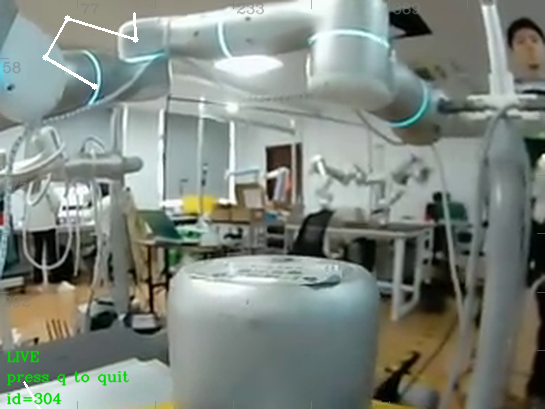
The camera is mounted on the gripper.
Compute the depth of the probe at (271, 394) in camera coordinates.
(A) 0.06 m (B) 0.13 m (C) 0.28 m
A
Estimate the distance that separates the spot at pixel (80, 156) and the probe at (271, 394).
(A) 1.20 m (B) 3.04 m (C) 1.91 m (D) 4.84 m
C
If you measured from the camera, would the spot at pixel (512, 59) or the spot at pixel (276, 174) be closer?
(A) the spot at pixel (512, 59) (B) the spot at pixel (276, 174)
A
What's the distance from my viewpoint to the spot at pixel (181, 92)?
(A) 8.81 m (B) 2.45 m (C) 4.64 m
C
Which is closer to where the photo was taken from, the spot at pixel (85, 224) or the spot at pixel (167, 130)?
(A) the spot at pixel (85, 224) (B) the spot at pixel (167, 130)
A
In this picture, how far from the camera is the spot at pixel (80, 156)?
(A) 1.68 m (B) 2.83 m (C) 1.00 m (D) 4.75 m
A
